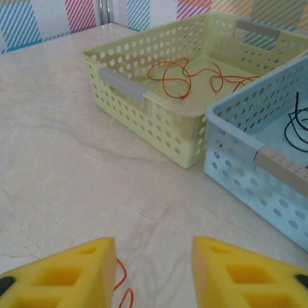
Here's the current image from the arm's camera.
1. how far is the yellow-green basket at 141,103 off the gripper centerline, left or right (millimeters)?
Roughly 12 mm left for the yellow-green basket at 141,103.
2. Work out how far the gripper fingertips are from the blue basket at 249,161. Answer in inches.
5.9 in in a straight line.
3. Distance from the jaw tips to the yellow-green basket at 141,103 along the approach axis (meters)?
About 0.203 m, forward only.
